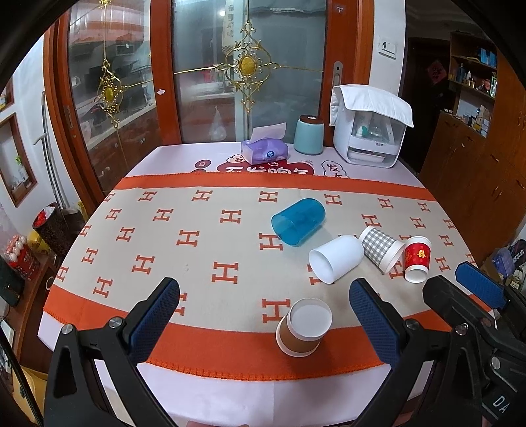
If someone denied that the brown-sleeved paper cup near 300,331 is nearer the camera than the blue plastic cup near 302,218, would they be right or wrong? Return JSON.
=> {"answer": "wrong"}
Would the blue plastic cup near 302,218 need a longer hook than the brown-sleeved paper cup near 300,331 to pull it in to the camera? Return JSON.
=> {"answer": "yes"}
